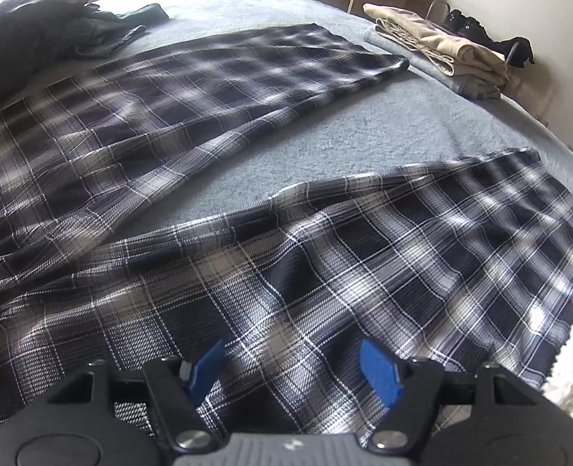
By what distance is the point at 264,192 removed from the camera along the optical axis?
22.7 centimetres

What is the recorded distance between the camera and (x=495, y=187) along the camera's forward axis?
294 millimetres

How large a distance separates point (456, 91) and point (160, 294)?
1.701 feet

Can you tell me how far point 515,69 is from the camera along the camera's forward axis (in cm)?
115.5

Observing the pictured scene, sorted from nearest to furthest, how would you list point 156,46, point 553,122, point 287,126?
point 287,126, point 156,46, point 553,122

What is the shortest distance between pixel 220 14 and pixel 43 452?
68.5cm

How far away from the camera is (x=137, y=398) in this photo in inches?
3.04

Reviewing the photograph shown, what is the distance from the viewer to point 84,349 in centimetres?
13.3

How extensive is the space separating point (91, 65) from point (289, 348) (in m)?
0.413

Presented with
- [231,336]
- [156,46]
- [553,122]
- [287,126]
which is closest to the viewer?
[231,336]

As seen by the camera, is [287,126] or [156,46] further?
[156,46]

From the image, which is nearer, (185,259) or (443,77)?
(185,259)

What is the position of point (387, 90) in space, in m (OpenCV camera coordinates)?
(0.127, -0.184, 0.385)

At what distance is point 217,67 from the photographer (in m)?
0.345

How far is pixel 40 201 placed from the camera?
17.8 centimetres

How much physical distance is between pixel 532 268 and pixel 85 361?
324 mm

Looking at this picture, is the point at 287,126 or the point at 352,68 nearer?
the point at 287,126

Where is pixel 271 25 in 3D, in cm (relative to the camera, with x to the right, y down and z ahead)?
(-2.7, -36.8, 50.6)

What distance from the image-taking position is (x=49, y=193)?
18.4cm

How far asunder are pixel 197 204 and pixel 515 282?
0.244m

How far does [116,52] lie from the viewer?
0.364 meters

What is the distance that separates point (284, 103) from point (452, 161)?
17.3 centimetres

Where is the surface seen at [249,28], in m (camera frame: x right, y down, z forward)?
(-0.061, -0.336, 0.471)
